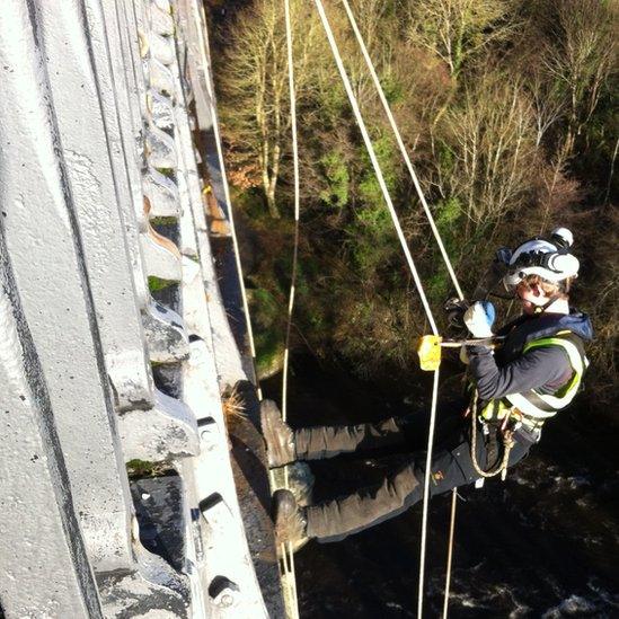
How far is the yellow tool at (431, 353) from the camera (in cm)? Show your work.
Edge pixels: (429, 334), (429, 371)
Physical size parallel to the image plane ~ 21.5 cm
Size in the image = 371 - 334 = 37 px
Focal length ~ 720 px
Distance from the camera = focal length * physical size / size in the image = 720 * 21.5 / 37 = 418.4 cm
